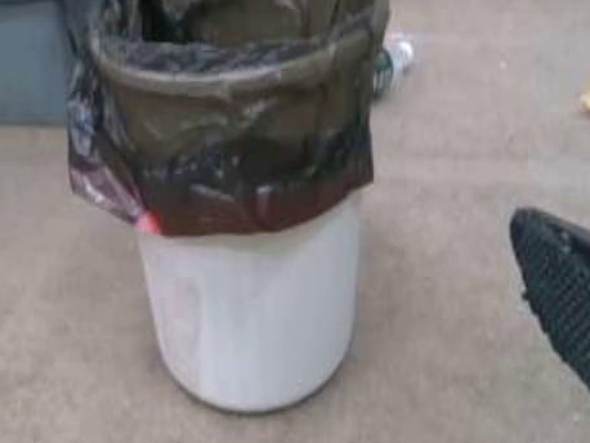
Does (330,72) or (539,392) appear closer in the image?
(330,72)

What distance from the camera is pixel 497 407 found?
594 millimetres

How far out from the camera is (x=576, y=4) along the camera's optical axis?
1418mm

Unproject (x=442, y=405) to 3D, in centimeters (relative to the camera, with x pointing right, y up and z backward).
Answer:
(12.6, -12.3, -59.6)

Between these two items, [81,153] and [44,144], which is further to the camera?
[44,144]

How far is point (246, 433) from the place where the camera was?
0.57 m

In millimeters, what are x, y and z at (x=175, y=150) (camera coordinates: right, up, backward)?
(-92, 40, -473)

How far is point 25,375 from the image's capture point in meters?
0.62

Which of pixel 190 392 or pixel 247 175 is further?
pixel 190 392

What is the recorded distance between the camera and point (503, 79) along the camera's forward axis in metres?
1.15

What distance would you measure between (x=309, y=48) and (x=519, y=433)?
31.0 centimetres

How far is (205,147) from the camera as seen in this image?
46.7 centimetres

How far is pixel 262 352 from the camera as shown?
55.7 cm

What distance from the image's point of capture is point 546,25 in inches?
52.59

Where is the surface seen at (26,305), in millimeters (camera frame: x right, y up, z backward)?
(-319, -76, -708)

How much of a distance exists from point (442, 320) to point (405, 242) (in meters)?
0.12

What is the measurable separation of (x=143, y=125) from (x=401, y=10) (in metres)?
1.07

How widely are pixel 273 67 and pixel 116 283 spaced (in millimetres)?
378

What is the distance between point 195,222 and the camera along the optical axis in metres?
0.50

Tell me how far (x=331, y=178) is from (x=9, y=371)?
0.37 meters

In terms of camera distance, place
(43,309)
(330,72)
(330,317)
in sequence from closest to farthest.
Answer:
1. (330,72)
2. (330,317)
3. (43,309)

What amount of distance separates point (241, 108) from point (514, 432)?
1.037ft

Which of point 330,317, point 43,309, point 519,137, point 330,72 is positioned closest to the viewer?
point 330,72
